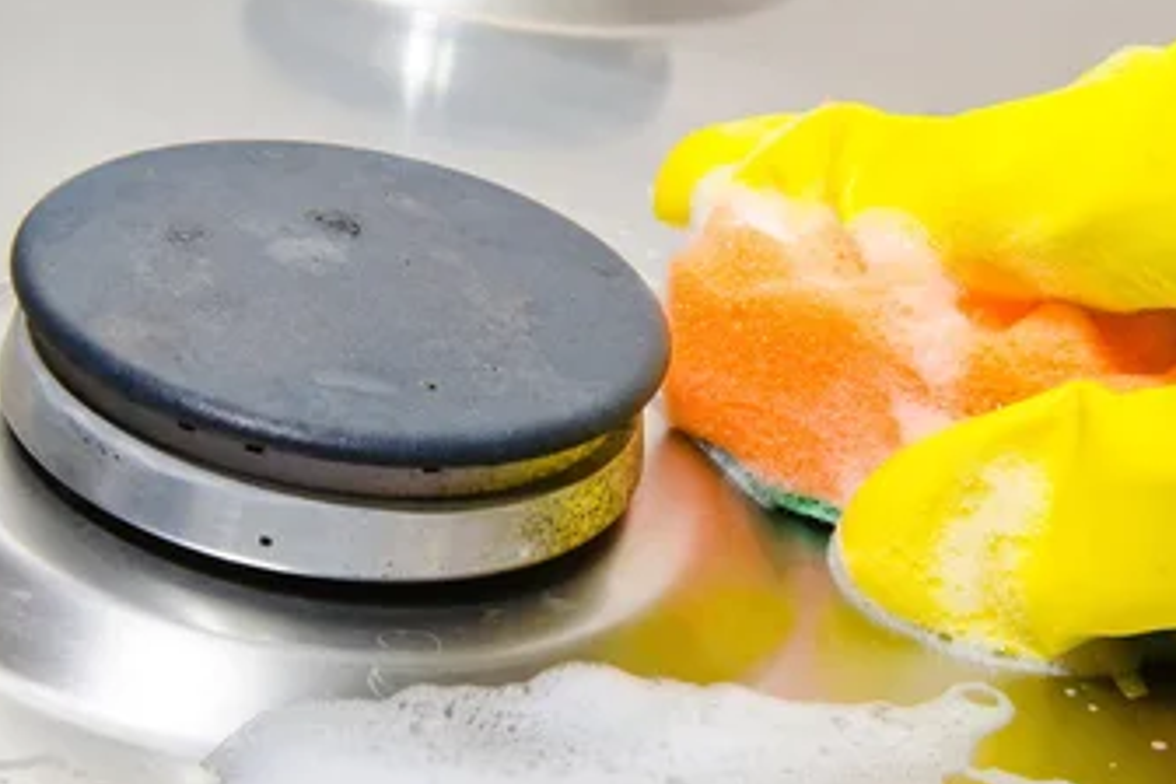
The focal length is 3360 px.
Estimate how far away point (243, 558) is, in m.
0.36
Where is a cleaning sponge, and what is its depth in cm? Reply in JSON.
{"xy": [939, 358], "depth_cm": 38.2}
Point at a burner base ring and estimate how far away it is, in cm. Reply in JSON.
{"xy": [299, 512], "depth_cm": 35.5}
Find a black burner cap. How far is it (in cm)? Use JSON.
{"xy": [334, 309], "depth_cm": 36.7}
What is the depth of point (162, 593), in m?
0.36
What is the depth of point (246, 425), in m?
0.35
